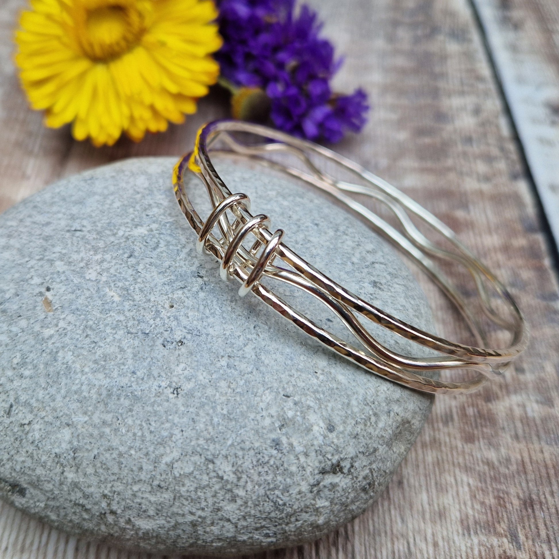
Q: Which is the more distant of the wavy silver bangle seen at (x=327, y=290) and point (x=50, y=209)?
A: point (x=50, y=209)
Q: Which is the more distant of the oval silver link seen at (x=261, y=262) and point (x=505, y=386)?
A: point (x=505, y=386)
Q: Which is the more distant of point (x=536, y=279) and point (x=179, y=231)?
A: point (x=536, y=279)
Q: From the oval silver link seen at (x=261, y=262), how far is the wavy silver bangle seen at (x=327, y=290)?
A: about 1.1 cm
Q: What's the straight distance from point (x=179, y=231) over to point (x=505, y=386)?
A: about 7.2 cm
